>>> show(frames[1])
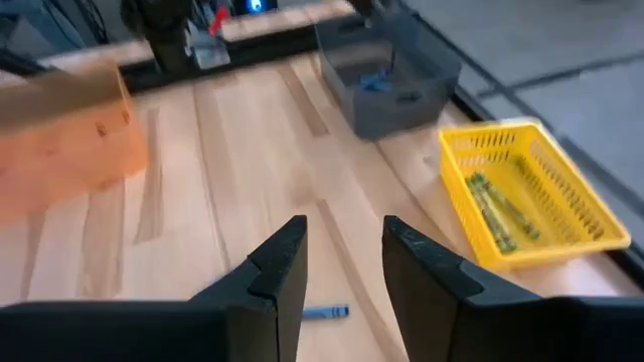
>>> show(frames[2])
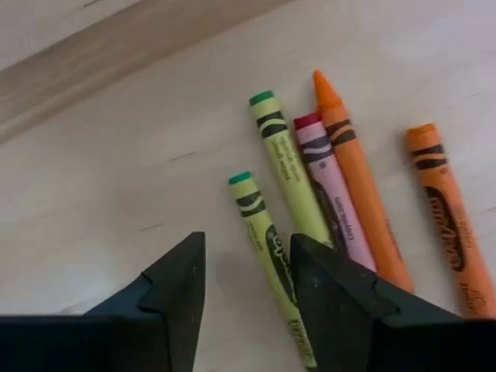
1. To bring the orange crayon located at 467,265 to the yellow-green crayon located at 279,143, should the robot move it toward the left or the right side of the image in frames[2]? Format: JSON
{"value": "left"}
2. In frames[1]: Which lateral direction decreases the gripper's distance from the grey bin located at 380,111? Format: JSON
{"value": "right"}
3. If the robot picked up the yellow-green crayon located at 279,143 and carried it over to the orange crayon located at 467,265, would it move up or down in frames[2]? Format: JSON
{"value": "down"}
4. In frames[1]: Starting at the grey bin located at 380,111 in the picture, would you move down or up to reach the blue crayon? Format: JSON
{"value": "down"}
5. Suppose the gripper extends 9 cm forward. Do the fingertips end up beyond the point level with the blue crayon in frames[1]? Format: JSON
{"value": false}
